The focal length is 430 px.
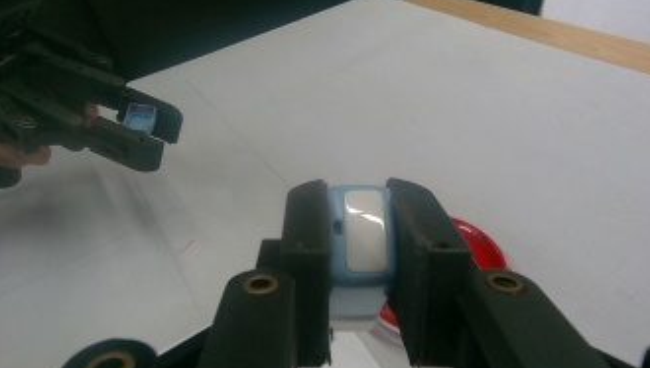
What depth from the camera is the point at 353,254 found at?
0.289 ft

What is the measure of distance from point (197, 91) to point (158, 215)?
0.583 feet

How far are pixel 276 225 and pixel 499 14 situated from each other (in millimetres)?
411

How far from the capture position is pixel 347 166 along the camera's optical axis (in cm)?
31.4

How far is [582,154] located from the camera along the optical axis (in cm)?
28.9

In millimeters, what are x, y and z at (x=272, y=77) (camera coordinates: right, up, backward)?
(-53, 108, -436)

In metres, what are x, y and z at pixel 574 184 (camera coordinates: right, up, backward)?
(0.156, 0.000, -0.269)

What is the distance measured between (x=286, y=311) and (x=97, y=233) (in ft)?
0.910

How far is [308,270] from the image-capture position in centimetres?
7.6

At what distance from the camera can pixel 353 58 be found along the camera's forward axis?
445 mm

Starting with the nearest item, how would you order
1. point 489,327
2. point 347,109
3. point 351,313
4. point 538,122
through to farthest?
1. point 489,327
2. point 351,313
3. point 538,122
4. point 347,109

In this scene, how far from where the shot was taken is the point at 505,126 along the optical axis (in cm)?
32.3

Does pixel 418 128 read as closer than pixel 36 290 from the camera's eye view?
No

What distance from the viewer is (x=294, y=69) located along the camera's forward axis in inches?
17.40

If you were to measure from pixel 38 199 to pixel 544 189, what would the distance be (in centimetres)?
37.1

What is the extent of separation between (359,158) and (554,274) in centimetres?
15.0

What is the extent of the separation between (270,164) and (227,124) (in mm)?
77

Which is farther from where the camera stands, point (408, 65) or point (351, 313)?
point (408, 65)

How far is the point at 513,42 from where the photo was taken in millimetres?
426

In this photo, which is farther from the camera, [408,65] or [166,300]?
[408,65]

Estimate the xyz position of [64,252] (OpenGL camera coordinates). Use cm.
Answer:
(-17.7, -4.7, -28.4)

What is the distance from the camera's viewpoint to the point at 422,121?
1.130ft

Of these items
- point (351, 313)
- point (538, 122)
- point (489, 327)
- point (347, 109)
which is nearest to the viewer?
point (489, 327)
